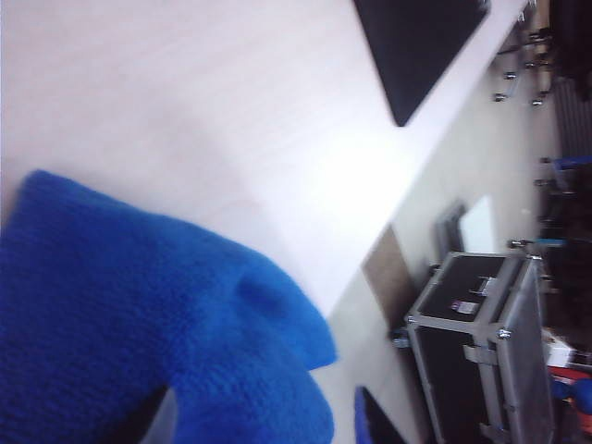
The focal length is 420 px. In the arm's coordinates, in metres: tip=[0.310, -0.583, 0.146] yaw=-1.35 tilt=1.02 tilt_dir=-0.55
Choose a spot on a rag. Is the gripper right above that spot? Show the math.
Rag: pixel (139, 314)
Going straight down, the gripper lands at: (174, 368)
Offset right in the picture ~ -0.007 m
Offset up in the picture ~ 0.015 m
Picture right, in the arm's axes = (cos(yaw), sin(yaw)) = (cos(-1.35), sin(-1.35)) = (0.219, -0.976)
Picture up, in the arm's axes = (-sin(yaw), cos(yaw)) = (0.976, 0.219)
Move = offset right * picture right + offset up * picture up = -0.007 * (0.219, -0.976) + 0.015 * (0.976, 0.219) = (0.013, 0.010) m
New position = tip + move = (0.310, -0.583) + (0.013, 0.010) = (0.323, -0.573) m
Distance to move = sqrt(0.013**2 + 0.010**2) = 0.016 m
Lined up (within 0.02 m)? 0.016 < 0.02, so yes
